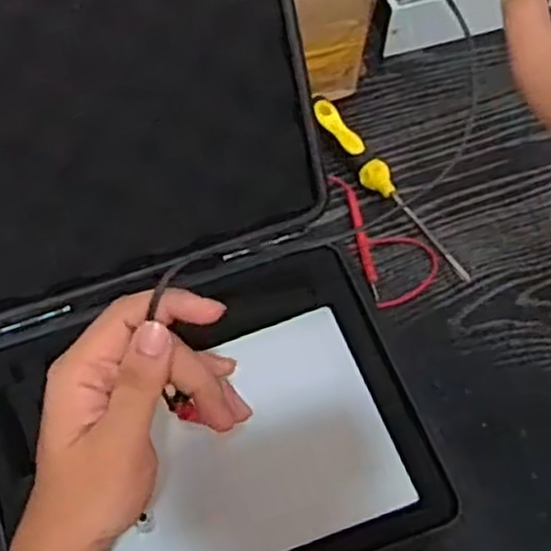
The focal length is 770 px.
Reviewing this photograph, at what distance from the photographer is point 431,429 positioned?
601mm

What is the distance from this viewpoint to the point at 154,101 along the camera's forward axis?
1.637ft

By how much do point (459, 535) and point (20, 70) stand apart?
0.443m

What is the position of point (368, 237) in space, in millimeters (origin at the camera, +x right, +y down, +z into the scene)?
(78, -32, 660)

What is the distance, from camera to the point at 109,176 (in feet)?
1.667

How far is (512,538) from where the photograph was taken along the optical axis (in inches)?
22.32

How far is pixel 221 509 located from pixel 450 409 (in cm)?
20.3

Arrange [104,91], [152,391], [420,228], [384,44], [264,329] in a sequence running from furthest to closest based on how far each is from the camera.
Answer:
[384,44] → [420,228] → [264,329] → [104,91] → [152,391]

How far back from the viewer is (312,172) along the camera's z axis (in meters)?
0.542

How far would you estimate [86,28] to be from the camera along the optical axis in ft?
1.549

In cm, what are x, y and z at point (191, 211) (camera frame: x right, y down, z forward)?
(-5.8, -4.4, 53.0)

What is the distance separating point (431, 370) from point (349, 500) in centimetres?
15.3

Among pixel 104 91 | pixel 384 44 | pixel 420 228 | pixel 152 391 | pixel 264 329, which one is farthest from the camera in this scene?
pixel 384 44

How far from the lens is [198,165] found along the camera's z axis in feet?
1.713

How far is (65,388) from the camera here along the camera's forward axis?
35.1 cm

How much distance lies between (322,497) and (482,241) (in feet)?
0.903

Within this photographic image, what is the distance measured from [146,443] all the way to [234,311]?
0.649ft

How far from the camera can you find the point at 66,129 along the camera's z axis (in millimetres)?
492

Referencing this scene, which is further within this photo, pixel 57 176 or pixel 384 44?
pixel 384 44

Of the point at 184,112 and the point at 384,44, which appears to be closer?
the point at 184,112

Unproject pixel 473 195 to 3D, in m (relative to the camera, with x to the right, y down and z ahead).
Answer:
(0.167, -0.068, 0.672)

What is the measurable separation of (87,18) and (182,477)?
0.295m
